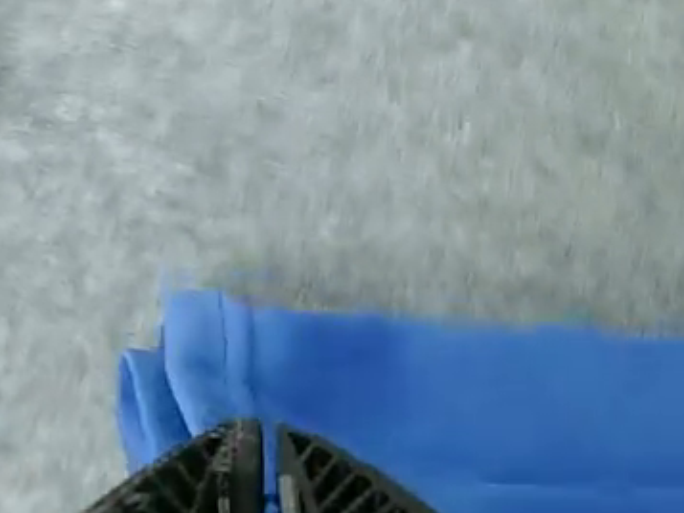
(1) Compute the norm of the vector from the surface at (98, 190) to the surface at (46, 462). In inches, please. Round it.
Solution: Roughly 3 inches in a straight line.
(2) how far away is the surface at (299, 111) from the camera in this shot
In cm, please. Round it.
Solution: I'd estimate 24 centimeters.
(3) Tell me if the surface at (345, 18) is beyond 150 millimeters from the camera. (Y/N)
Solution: Y
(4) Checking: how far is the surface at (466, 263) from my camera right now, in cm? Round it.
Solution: Around 25 centimeters.
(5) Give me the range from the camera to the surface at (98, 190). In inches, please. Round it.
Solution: Depth: 9 inches.
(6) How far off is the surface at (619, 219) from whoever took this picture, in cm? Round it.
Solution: 25 centimeters.
